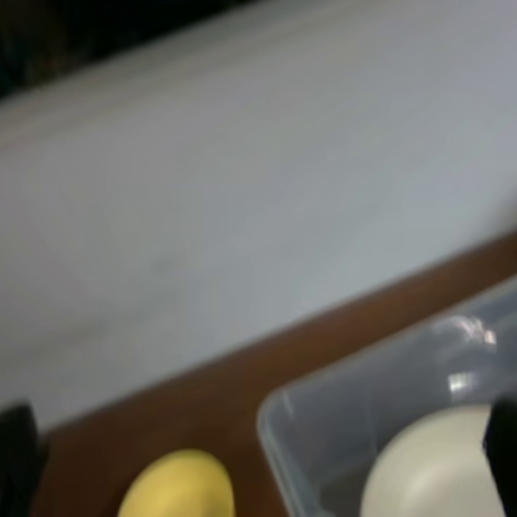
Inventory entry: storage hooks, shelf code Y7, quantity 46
### Would the hand remain short of the spot seen at x=178, y=486 following a 500 millimetres forward move along its axis? True or false?
false

### gripper cam: up or down to line up with the cream plate seen at x=432, y=467?
down

### Estimate the sideways and vertical offset of the spot seen at x=178, y=486 from the gripper's line of sight.
94 millimetres to the left; 350 millimetres down

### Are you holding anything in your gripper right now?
No, nothing appears to be held between my gripper fingers.

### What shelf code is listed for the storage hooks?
Y7

### Tell me the distance from the camera to the cream plate seen at x=432, y=467.
about 412 millimetres

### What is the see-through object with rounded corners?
It is a clear plastic container.

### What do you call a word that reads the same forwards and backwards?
A word that reads the same both ways is called a palindrome.

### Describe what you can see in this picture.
A blurry, tilted view shows a brown surface with a smooth yellow rounded object and a clear plastic container holding a round cream-coloured item, with a pale wall-like surface behind and dark gripper fingers at the edges.

